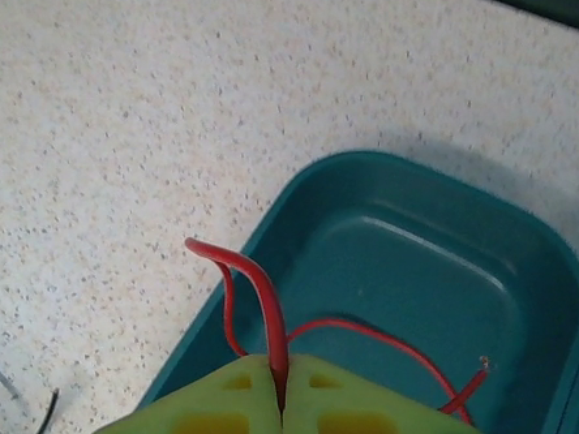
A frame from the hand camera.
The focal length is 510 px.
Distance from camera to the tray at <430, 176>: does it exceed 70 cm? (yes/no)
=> no
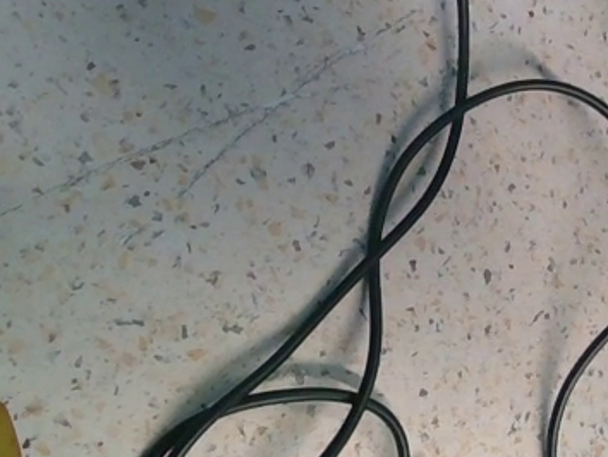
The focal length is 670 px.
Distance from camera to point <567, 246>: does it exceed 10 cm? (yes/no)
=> yes
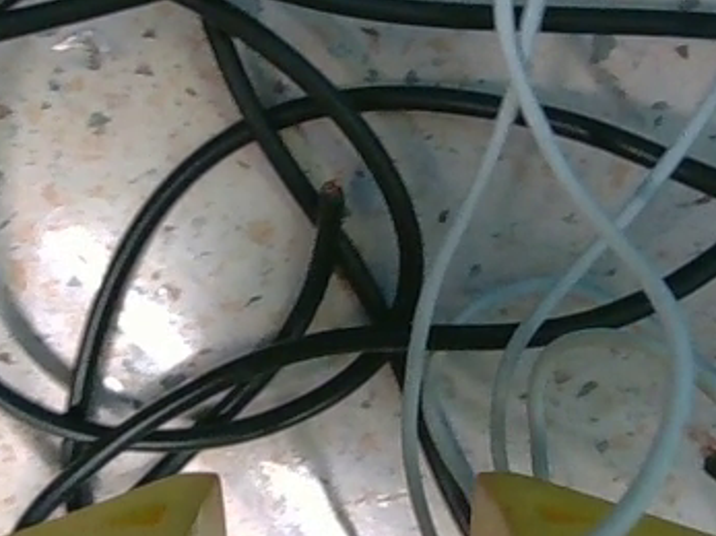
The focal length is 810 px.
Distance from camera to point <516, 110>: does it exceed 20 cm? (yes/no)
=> no
